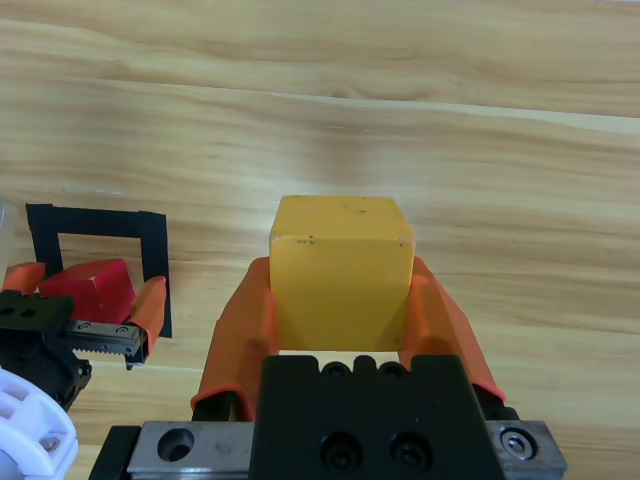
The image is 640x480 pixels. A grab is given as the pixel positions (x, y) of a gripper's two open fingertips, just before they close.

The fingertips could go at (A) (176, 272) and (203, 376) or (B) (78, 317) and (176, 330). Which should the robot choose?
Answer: B

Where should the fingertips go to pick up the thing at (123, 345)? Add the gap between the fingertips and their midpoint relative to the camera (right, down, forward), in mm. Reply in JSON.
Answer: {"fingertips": [[81, 293], [168, 360]], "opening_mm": 66, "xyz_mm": [-118, 49, 238]}

